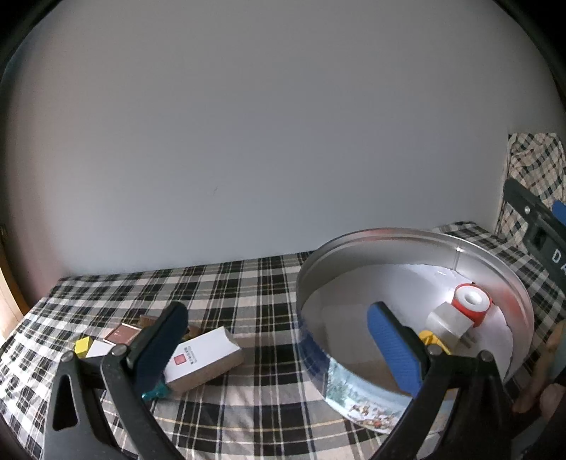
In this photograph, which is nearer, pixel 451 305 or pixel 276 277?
pixel 451 305

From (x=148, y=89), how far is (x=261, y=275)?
1.277 ft

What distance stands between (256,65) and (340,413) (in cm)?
45.5

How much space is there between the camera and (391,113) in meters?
0.31

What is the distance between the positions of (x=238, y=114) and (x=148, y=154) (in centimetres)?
17.1

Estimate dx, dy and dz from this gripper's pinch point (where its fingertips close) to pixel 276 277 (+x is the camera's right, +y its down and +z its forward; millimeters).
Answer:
(0, 19, 200)

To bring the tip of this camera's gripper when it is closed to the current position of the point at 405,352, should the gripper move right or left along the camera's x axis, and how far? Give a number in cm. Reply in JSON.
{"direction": "right", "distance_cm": 5.0}

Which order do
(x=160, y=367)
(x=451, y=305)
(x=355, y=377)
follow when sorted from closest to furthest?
(x=160, y=367) < (x=355, y=377) < (x=451, y=305)

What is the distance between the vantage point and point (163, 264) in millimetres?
388

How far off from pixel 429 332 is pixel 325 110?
343mm

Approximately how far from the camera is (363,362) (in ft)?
0.49

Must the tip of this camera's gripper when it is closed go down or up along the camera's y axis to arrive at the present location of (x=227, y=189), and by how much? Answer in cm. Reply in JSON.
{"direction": "up", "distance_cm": 12.4}

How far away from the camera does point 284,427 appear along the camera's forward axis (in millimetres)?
123

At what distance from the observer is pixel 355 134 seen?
326 mm

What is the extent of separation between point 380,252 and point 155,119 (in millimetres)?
430

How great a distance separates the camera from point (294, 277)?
326mm

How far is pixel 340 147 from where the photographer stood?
33.4cm

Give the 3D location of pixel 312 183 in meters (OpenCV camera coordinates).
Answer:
(0.061, -0.101, 0.355)

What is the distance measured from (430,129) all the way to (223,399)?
0.55m

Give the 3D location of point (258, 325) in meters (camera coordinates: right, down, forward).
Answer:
(-0.021, 0.096, 0.239)

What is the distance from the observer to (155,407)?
0.13 meters

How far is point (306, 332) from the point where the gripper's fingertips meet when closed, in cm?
3.5

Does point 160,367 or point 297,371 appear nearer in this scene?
point 160,367

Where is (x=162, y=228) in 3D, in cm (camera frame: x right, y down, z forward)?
(-21.0, -2.6, 36.3)

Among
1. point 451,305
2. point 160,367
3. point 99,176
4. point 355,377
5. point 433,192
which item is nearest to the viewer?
point 160,367

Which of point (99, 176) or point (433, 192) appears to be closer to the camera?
point (99, 176)

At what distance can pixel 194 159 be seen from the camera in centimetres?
32.4
